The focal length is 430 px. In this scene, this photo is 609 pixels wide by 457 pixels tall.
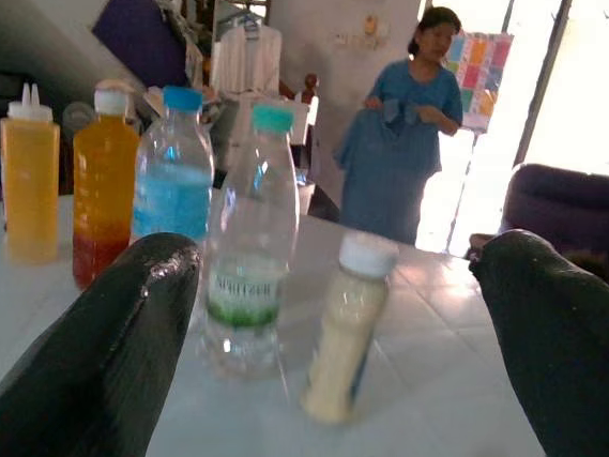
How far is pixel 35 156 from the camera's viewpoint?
0.44 m

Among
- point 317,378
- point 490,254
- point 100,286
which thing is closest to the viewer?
point 100,286

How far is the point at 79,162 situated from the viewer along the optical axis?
0.38 m

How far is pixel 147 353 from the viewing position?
70 mm

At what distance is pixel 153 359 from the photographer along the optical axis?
7.3cm

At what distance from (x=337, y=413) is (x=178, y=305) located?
233mm

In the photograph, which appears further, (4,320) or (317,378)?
(4,320)

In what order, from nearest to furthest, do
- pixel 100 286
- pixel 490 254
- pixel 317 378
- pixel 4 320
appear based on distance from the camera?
pixel 100 286 → pixel 490 254 → pixel 317 378 → pixel 4 320

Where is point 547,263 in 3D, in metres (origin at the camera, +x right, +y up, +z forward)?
(0.045, -0.007, 0.080)

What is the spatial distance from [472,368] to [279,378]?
0.18 meters

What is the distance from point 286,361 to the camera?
356 mm

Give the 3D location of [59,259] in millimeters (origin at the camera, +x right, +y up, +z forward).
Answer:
(-278, -35, 489)

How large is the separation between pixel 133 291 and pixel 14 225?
46.1 centimetres

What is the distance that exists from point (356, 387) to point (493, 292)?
0.706 ft

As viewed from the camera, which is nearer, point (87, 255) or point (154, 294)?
point (154, 294)

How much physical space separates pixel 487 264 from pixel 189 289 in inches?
2.56

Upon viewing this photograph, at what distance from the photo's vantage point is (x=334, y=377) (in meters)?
0.28

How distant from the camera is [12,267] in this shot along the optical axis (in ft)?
1.50

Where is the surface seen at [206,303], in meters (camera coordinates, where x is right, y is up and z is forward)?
(-0.071, -0.053, 0.311)

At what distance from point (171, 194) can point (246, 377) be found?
14.9 centimetres

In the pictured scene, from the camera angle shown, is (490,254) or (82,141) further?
(82,141)

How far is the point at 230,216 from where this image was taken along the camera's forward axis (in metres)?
0.30

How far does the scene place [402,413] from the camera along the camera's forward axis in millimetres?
319
